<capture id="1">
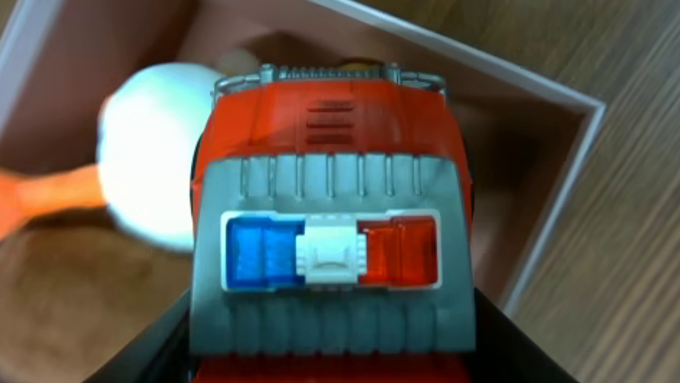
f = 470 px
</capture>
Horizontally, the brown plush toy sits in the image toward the left.
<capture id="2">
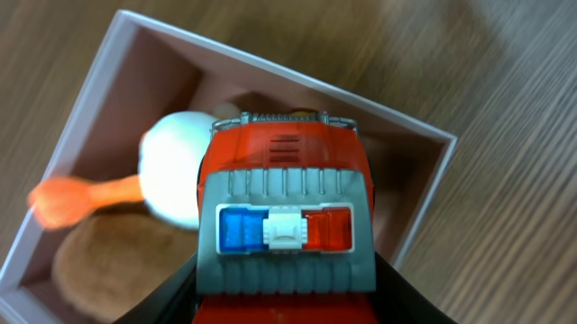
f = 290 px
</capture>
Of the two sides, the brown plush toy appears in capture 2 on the left.
